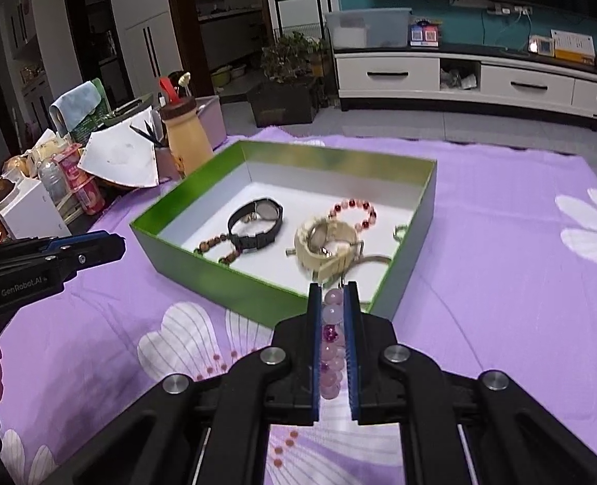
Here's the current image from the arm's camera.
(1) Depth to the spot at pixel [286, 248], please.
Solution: Around 0.357 metres.
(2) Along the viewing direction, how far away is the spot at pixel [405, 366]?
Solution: 0.070 metres from the camera.
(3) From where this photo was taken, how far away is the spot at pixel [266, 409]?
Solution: Estimated at 0.067 metres.
